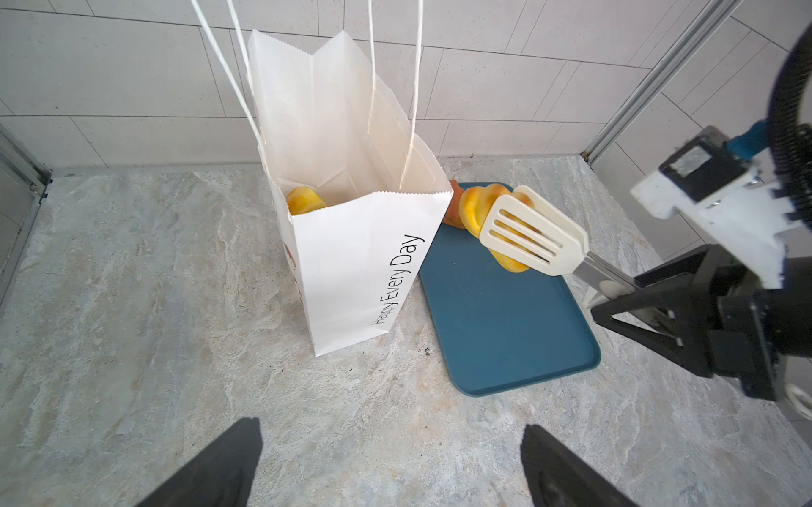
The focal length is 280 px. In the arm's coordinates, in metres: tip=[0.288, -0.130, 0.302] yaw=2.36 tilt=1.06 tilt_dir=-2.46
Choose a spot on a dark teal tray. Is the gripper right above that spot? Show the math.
Dark teal tray: pixel (514, 333)
Going straight down, the gripper lands at: (343, 461)
Offset right in the picture ≈ 0.260 m
Offset up in the picture ≈ 0.161 m
Picture right, in the arm's axes = (cos(yaw), sin(yaw)) = (cos(2.36), sin(2.36)) = (-0.710, 0.704)
Picture up, in the arm's axes = (-sin(yaw), cos(yaw)) = (-0.704, -0.710)
Move = offset right × picture right + offset up × picture up = 0.260 × (-0.710, 0.704) + 0.161 × (-0.704, -0.710) = (-0.298, 0.069) m
Goal = tip + move = (0.288, -0.130) + (-0.298, 0.069) = (-0.010, -0.061) m
Distance to move = √((-0.298)² + 0.069²) = 0.306 m
Lined up (within 0.02 m)? 0.306 ≥ 0.02, so no
